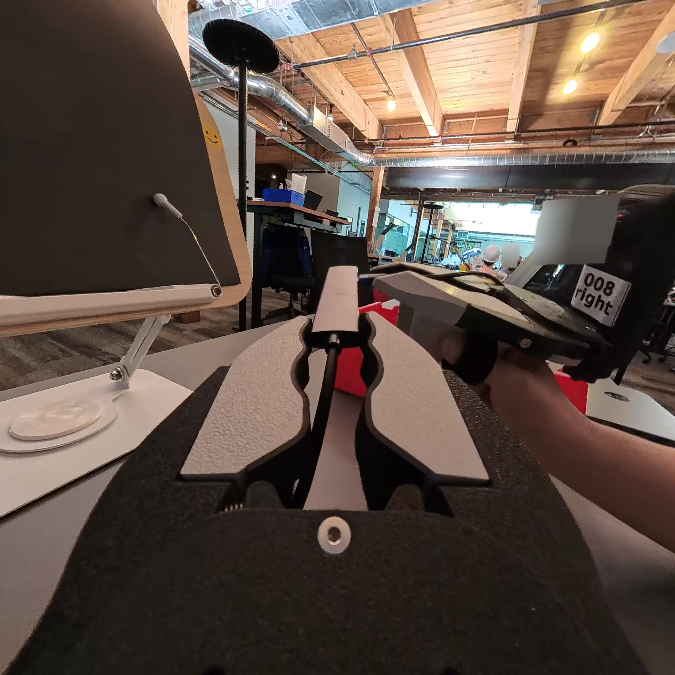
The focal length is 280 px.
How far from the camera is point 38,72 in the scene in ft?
0.63

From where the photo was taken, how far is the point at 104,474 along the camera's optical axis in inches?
8.83

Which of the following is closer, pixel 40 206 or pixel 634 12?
pixel 40 206

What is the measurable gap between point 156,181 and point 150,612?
0.30m

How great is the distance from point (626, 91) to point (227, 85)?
471.7cm

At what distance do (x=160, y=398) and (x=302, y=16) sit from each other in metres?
3.23

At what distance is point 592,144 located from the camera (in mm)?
4426

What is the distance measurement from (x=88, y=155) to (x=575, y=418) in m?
0.39

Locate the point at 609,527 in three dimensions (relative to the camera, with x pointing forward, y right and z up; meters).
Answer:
(0.235, 0.226, -0.158)

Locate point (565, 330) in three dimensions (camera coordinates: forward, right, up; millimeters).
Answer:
(168, 135, 4)

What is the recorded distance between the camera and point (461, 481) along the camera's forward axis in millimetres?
62

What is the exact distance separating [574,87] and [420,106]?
198.7cm

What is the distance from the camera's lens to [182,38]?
2266mm

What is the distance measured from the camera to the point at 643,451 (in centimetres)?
18.9

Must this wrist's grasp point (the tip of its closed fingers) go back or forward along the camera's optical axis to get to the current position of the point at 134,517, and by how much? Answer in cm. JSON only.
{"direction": "back", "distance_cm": 8.9}

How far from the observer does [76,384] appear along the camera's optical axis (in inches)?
12.93

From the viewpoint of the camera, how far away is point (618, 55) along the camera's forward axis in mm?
3377

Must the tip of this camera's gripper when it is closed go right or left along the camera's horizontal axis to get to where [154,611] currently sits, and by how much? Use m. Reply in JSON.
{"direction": "left", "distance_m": 0.025}

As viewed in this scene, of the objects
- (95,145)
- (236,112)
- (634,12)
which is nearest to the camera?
(95,145)

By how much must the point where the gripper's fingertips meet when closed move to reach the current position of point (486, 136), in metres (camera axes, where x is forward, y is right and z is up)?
(4.711, 2.560, 3.442)

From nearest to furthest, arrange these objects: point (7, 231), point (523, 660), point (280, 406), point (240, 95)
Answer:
point (523, 660), point (280, 406), point (7, 231), point (240, 95)

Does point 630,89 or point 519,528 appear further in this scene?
point 630,89

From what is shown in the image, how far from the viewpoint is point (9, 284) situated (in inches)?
6.42

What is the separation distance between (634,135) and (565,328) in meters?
6.54

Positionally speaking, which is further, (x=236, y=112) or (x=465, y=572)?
(x=236, y=112)

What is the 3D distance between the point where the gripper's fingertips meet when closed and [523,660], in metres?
0.12

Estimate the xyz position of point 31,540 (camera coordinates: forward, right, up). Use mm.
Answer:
(173, -187, -124)
